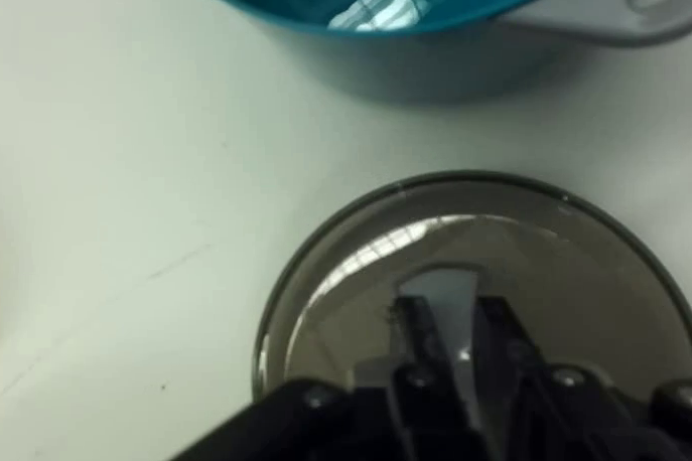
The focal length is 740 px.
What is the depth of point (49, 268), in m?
0.225
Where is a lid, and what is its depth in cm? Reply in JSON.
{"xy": [458, 236], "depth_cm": 18.6}
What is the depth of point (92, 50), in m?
0.225
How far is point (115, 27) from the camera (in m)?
0.223
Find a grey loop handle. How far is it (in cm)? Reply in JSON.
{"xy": [588, 9], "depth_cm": 11.7}
